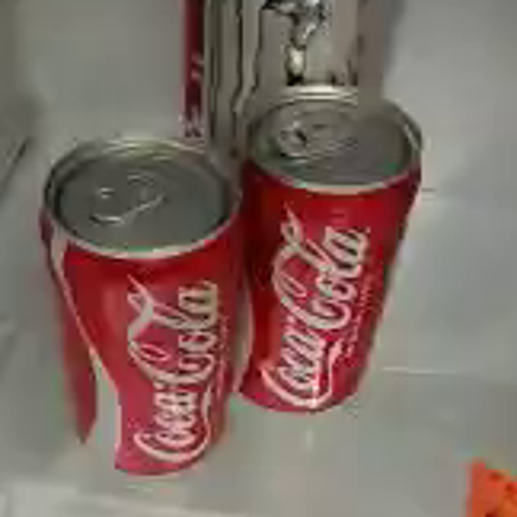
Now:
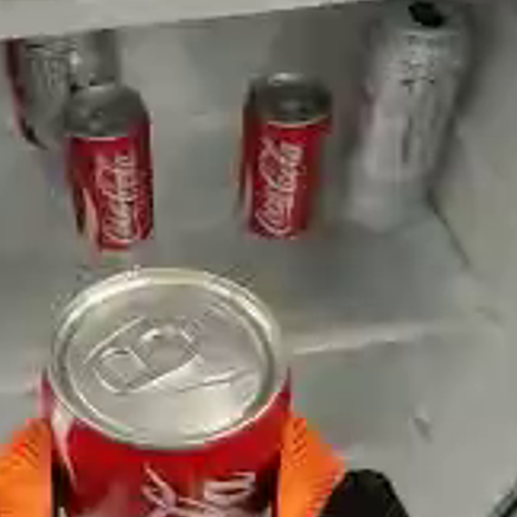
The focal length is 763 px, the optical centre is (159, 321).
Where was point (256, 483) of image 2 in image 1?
moved
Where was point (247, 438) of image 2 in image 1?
moved
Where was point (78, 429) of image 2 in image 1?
moved
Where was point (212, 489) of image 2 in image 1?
moved
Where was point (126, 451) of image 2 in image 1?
moved
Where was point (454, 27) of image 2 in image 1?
out of view
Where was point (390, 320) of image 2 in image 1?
out of view
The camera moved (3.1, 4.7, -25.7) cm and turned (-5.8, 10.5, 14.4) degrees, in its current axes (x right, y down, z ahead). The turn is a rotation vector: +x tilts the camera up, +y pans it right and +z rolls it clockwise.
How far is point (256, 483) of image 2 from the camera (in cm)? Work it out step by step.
Same point in image 1: it moved, so can't triangulate
Depth ≈ 17.0 cm
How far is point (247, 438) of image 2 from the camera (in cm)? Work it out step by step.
Same point in image 1: it moved, so can't triangulate
Depth ≈ 16.0 cm
